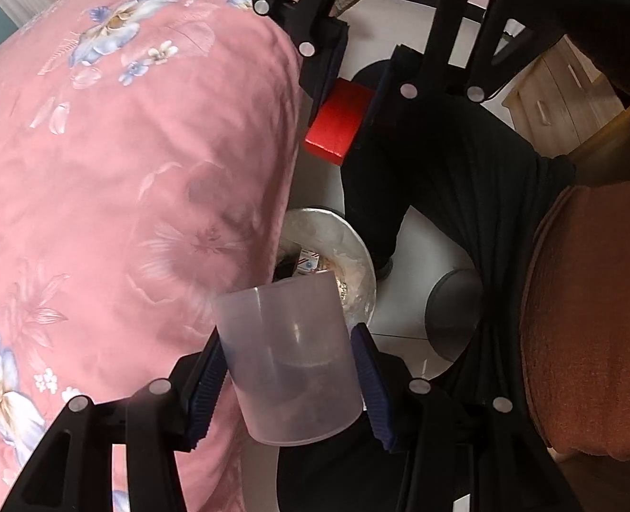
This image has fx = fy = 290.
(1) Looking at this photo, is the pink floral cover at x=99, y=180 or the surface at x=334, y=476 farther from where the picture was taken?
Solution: The surface at x=334, y=476
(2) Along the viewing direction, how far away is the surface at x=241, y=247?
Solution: 27.5 centimeters
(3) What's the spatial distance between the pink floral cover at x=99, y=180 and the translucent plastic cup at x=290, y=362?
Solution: 26.4 centimeters
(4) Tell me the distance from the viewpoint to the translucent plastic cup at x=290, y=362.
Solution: 8.5 centimeters
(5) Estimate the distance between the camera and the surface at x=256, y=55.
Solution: 27.2 centimeters
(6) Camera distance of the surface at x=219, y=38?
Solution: 25.3 centimeters
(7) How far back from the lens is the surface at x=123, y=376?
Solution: 19.2 centimeters
